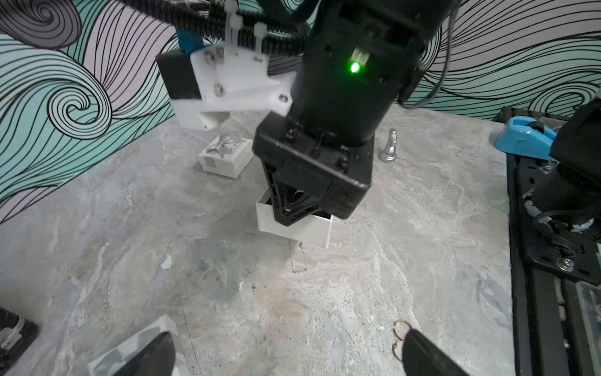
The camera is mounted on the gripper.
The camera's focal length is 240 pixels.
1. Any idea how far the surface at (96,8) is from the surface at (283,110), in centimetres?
58 centimetres
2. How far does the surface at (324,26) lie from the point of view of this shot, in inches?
4 inches
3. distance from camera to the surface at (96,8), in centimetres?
46 centimetres
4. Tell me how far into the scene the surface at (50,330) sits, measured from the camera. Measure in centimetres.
26 centimetres
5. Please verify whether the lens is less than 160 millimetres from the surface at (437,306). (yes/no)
no
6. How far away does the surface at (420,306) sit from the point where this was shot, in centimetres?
27 centimetres
